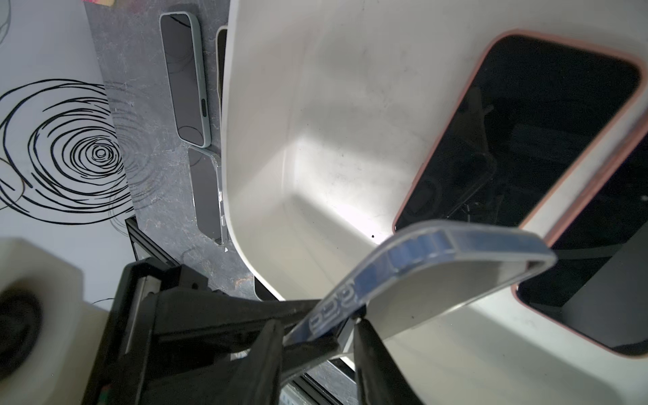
Measured from the camera, point (510, 292) is 0.178 metres away.
Measured from the camera, point (216, 237) is 0.385 metres away.
Measured from the camera, point (577, 120) is 0.125 metres away.
Measured from the camera, point (52, 101) is 0.458 metres away.
Measured from the camera, point (110, 152) is 0.561 metres away.
Measured from the camera, point (473, 229) is 0.069 metres away.
